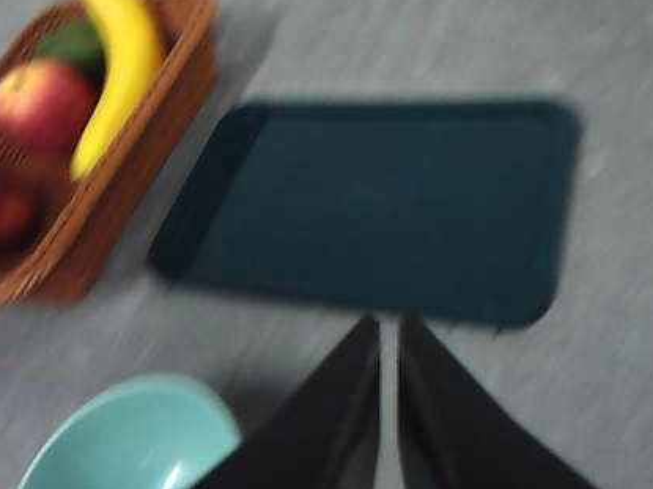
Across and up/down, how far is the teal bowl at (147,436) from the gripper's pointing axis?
Left: 121 millimeters, down: 185 millimeters.
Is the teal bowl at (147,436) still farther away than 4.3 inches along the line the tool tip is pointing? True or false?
True.
